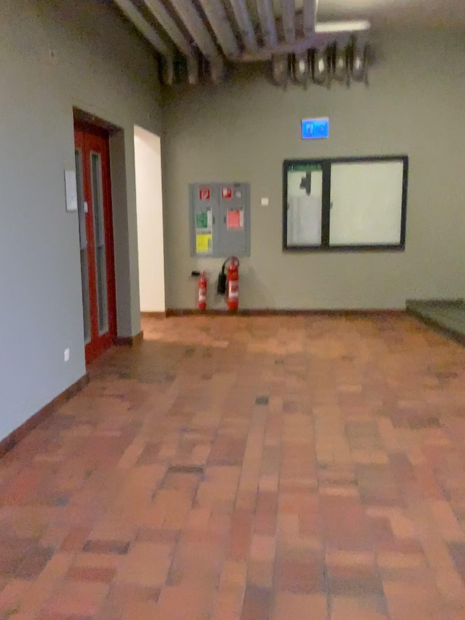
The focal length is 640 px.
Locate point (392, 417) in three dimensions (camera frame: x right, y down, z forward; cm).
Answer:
(111, 75, 447)

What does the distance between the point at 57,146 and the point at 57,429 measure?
2.00 meters

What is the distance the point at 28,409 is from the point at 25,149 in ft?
5.43

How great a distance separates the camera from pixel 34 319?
4142mm

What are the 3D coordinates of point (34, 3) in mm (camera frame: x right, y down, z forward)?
(-1277, -1975, 4049)

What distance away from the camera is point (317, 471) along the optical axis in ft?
11.6

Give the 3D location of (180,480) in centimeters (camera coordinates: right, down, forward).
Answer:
(-28, 92, 341)

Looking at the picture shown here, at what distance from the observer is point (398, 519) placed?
2.98 m

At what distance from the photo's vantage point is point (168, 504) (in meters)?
3.13

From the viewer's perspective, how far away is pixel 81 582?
2.47 metres

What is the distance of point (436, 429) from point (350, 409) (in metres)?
0.65

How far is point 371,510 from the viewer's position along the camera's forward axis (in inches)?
121

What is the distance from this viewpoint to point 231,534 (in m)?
2.85

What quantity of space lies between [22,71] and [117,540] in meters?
2.82

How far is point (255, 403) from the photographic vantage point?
4.80 metres

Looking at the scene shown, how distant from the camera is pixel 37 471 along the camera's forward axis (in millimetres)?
3501
